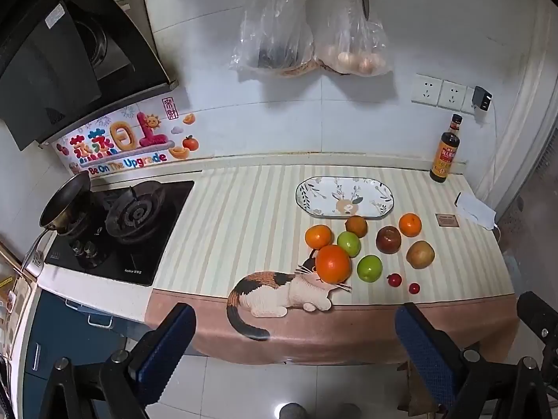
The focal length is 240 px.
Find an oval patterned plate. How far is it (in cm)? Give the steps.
Location: (344, 197)
Edge pixels: (294, 196), (394, 198)
Apparent size = √((394 - 294)² + (198 - 196)²) = 100 px
Actual size ≈ 28.6 cm
Depth = focal length × actual size / apparent size = 240 × 28.6 / 100 = 68.6 cm
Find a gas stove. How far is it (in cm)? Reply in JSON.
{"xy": [122, 226], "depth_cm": 66.0}
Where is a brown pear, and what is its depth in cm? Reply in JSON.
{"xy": [421, 254], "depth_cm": 50.7}
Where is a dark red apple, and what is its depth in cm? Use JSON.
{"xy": [388, 239], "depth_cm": 54.1}
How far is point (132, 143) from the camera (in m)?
0.73
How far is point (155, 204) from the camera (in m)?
0.70
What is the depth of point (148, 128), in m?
0.68
